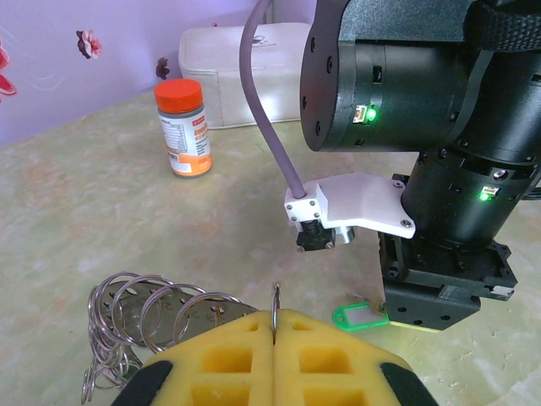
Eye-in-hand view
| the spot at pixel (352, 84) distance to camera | 4.9 inches |
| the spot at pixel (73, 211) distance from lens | 14.7 inches |
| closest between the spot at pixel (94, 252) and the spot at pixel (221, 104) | The spot at pixel (94, 252) |
